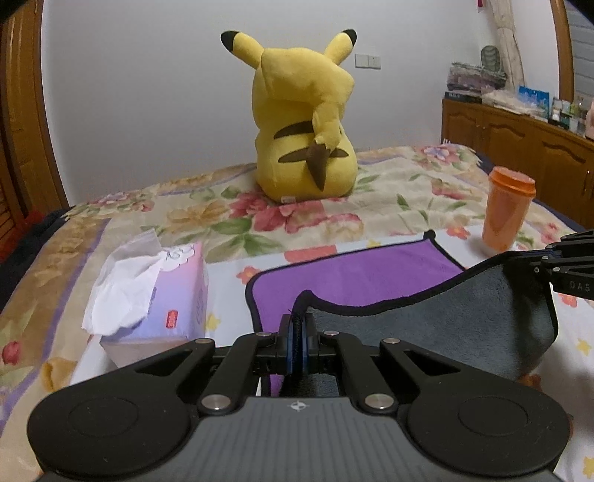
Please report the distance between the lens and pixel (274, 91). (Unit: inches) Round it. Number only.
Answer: 18
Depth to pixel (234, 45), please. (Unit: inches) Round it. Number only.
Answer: 20
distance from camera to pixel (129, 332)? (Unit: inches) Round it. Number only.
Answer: 8
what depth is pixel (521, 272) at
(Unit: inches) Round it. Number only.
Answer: 8
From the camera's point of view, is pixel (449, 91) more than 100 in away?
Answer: No
